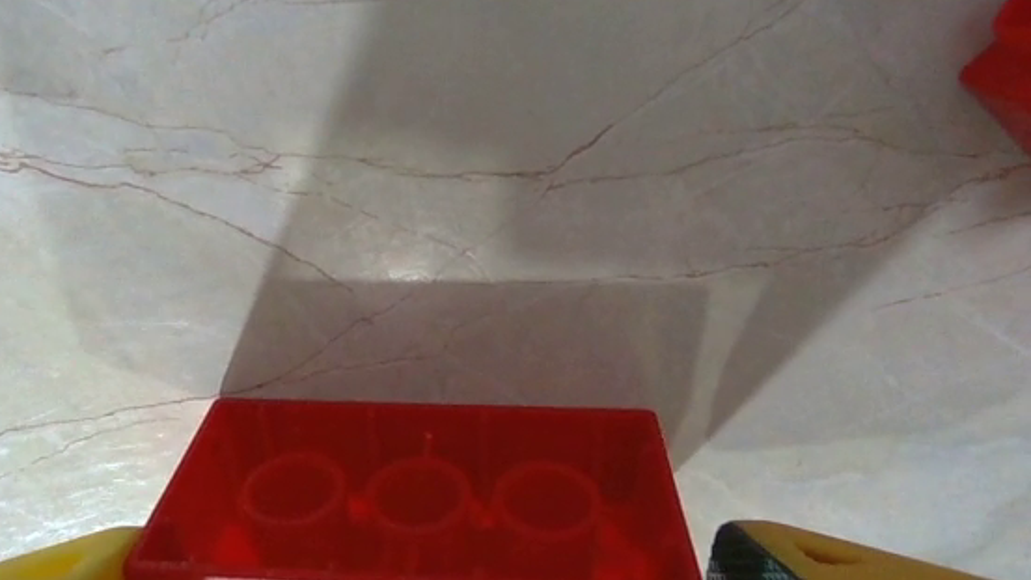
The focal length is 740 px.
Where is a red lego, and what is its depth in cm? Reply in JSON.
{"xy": [498, 551], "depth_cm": 8.5}
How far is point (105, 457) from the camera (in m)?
0.117
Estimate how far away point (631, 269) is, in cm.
9.2
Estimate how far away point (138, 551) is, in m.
0.083
